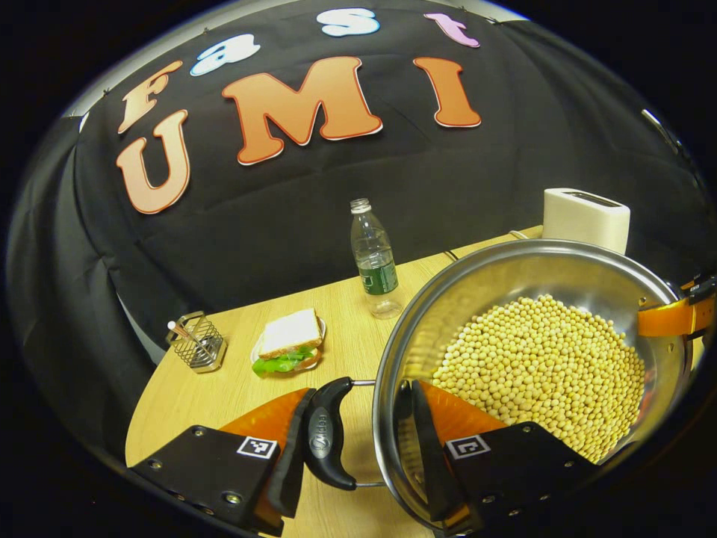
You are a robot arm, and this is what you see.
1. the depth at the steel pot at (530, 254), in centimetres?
I'd estimate 17.3 cm.
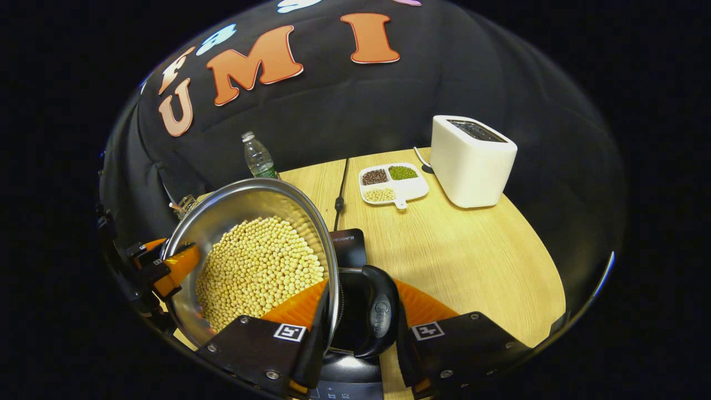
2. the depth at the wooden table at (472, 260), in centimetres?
I'd estimate 23.1 cm.
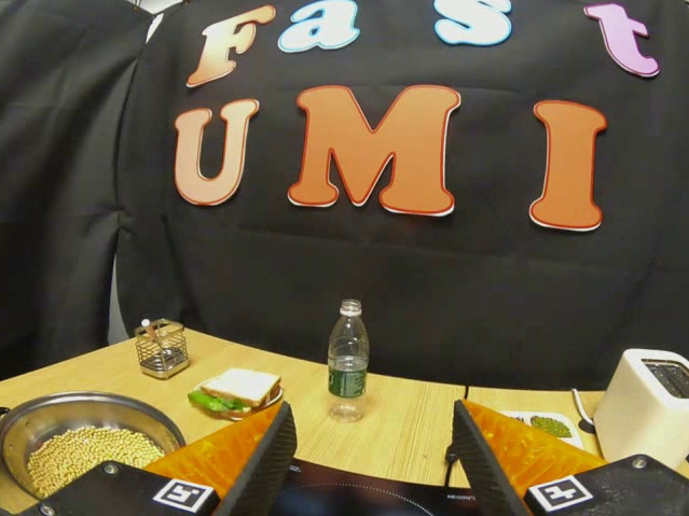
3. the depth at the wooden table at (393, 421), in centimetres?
I'd estimate 51.0 cm.
